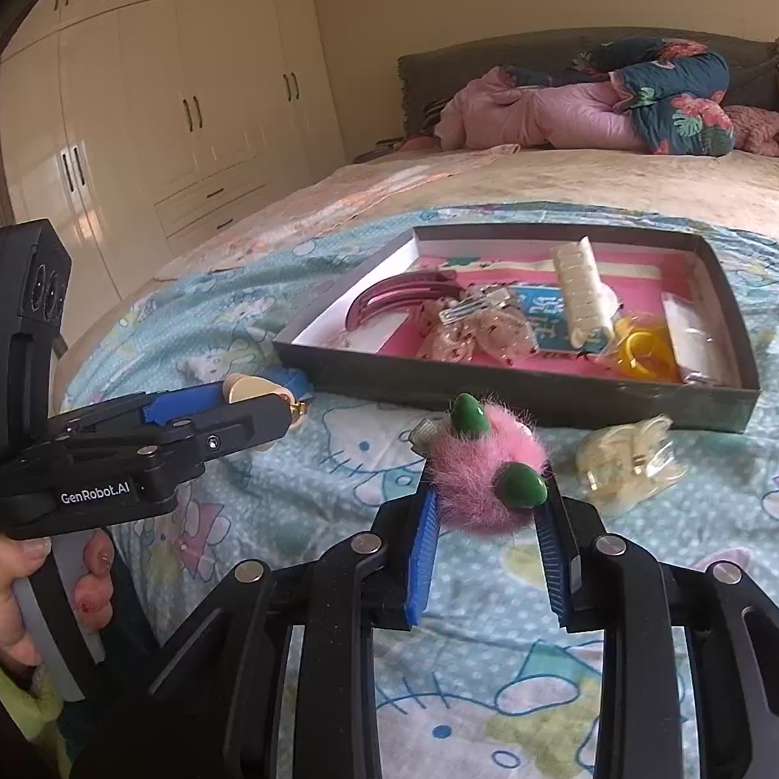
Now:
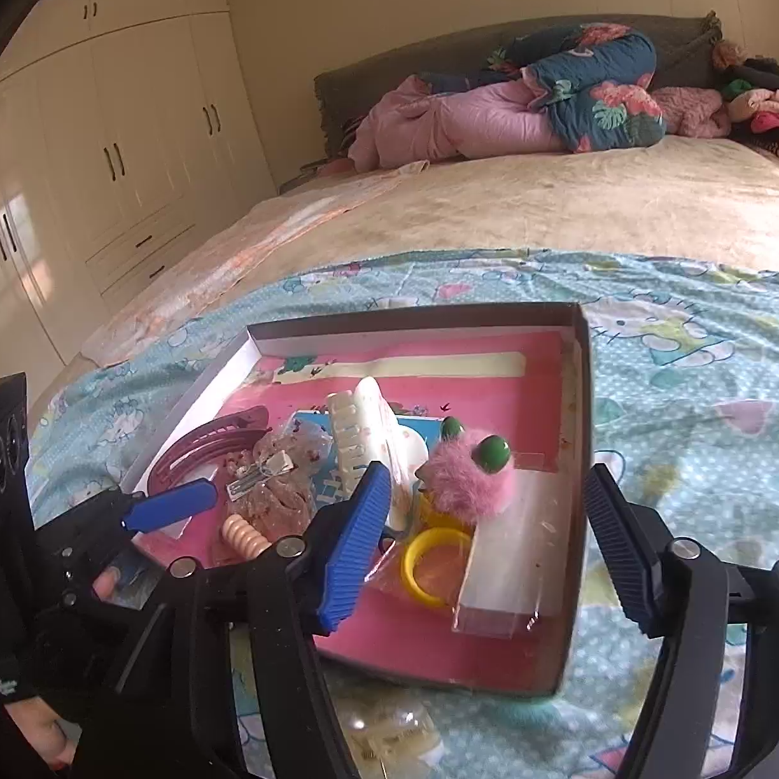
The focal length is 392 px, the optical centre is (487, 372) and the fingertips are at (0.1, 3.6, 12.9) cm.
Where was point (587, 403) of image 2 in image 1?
[721, 280]
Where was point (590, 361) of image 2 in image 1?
[717, 265]
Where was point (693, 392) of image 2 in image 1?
[777, 300]
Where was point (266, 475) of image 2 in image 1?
[486, 305]
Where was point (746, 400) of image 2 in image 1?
out of view
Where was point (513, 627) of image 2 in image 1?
[709, 381]
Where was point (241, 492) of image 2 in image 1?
[456, 317]
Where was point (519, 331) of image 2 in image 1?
[655, 251]
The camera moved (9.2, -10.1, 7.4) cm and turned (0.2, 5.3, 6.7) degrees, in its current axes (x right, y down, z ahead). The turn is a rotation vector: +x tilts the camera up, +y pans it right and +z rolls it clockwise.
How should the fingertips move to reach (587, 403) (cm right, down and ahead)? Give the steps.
In image 1: (721, 280)
Lens distortion: too large to triangulate
Depth ≈ 18.6 cm
Right of the camera ≈ 4.9 cm
Down from the camera ≈ 1.5 cm
From the fingertips = (right, down, depth) - fingertips = (4.9, 1.5, 18.6) - (0.1, 3.6, 12.9) = (4.8, -2.1, 5.7) cm
Would the fingertips close on that exact spot? no
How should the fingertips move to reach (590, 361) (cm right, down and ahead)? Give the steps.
In image 1: (717, 265)
Lens distortion: too large to triangulate
Depth ≈ 20.2 cm
Right of the camera ≈ 5.5 cm
Down from the camera ≈ -0.6 cm
From the fingertips = (right, down, depth) - fingertips = (5.5, -0.6, 20.2) - (0.1, 3.6, 12.9) = (5.4, -4.2, 7.3) cm
Would the fingertips close on that exact spot? no
